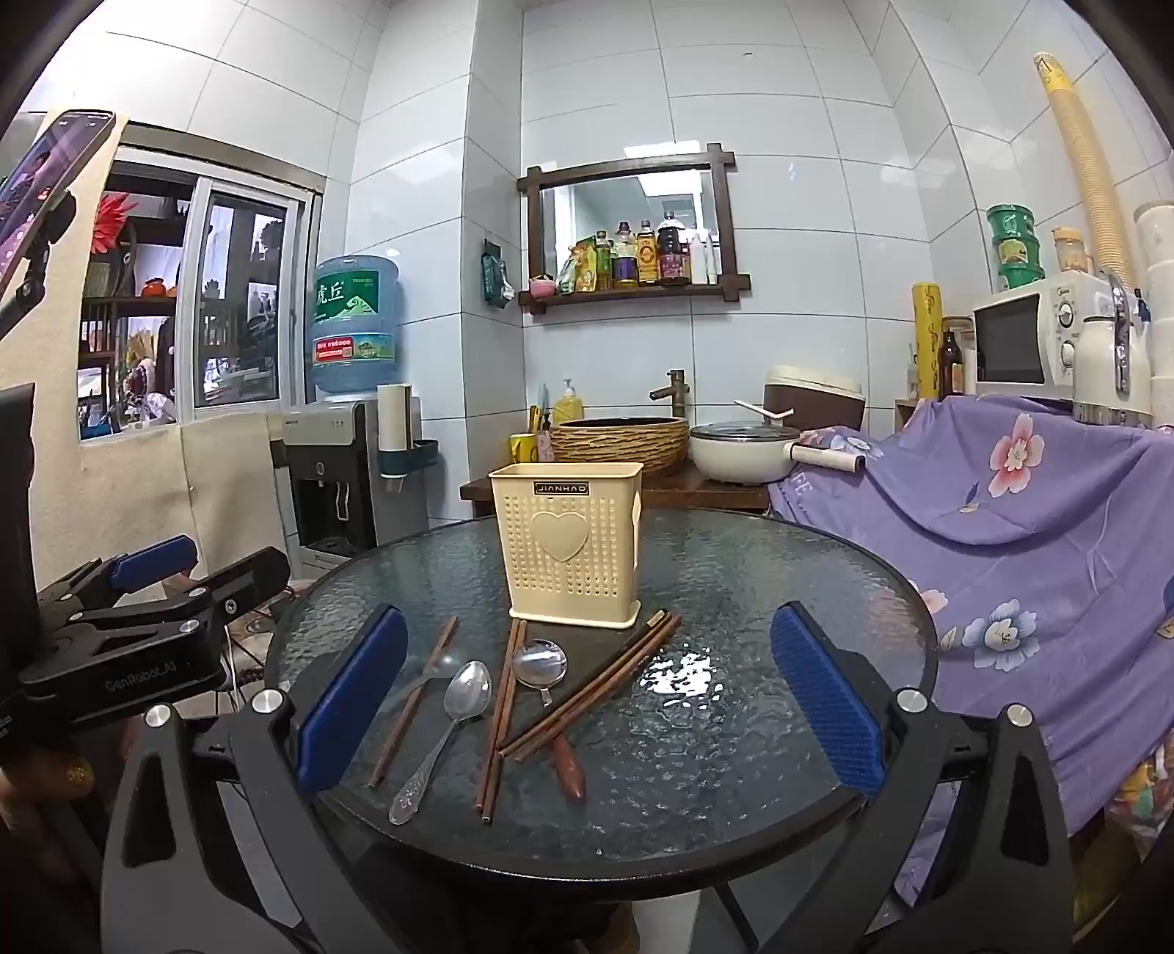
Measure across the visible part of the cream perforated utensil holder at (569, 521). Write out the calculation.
Physical size ≈ 13.6 cm
Edges: (502, 545), (637, 545)
Apparent size = 637 − 502 = 135 px
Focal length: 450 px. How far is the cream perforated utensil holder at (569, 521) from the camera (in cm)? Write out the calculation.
Distance = focal length × physical size / apparent size = 450 × 13.6 / 135 = 45.3 cm
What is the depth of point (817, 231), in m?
1.21
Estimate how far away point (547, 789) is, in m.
0.23
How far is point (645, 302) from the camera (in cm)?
143.3
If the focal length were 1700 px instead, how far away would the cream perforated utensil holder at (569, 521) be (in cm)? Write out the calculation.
Distance = focal length × physical size / apparent size = 1700 × 13.6 / 135 = 171.3 cm
